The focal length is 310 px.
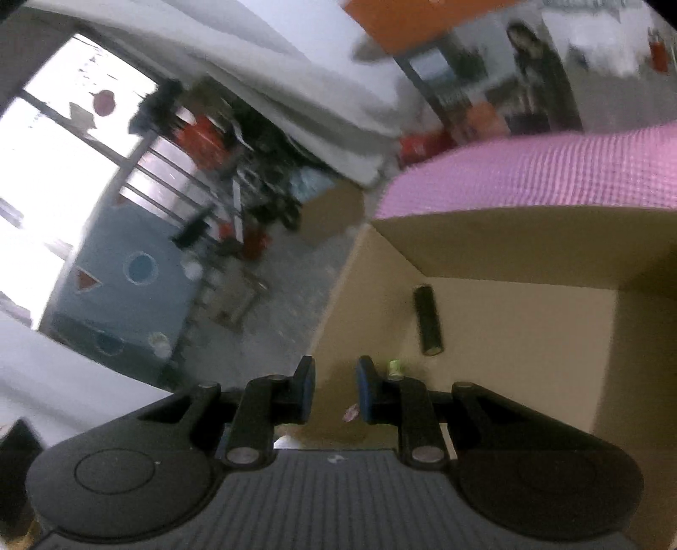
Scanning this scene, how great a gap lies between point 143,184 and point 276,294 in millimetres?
1268

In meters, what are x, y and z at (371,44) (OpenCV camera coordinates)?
(0.096, -0.663, 0.667)

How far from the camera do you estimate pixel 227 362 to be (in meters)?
1.591

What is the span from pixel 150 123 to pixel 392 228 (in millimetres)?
1853

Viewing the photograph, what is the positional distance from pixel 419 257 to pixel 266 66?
946 mm

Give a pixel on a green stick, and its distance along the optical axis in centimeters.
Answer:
[394,367], 33.6 centimeters

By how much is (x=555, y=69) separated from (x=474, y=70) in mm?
233

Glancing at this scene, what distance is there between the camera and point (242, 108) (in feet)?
4.415

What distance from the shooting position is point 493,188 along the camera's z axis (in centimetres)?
35.5

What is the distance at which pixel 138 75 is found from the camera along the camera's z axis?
5.648ft

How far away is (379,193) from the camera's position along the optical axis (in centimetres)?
132.9

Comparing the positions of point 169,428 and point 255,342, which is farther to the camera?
point 255,342

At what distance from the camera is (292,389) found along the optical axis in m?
0.097

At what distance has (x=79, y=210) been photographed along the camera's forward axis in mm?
1619

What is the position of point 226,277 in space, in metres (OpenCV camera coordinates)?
(-0.756, -0.077, 2.098)

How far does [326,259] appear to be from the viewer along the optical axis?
1.382 m

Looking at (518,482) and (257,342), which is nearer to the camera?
(518,482)

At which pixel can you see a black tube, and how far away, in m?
[428,320], 0.326 m

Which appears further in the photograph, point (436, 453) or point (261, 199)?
point (261, 199)
